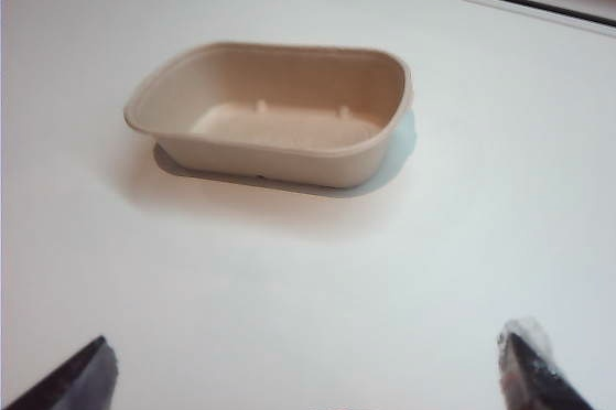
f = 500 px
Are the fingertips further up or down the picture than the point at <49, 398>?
Up

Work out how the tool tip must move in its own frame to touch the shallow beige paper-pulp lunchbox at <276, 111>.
0.063 m left, 0.102 m down, 0.293 m forward

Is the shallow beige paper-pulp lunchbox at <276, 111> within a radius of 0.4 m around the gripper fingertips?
Yes

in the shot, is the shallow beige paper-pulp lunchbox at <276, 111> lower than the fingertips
No

